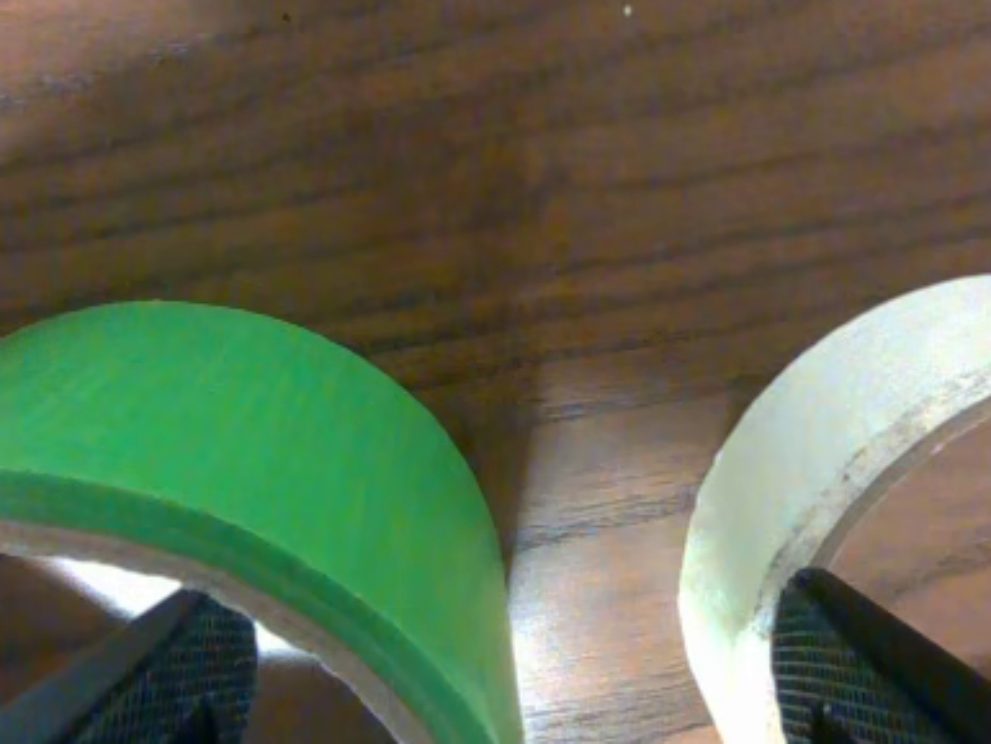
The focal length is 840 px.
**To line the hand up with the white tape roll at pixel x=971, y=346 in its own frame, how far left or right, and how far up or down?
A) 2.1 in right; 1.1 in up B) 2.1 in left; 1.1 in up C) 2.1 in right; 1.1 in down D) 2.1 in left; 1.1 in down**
A

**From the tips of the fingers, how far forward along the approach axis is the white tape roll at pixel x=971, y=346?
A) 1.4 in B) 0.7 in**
B

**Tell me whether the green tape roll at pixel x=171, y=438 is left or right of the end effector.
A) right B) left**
B

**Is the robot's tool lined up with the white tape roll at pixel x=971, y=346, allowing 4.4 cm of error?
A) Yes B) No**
B

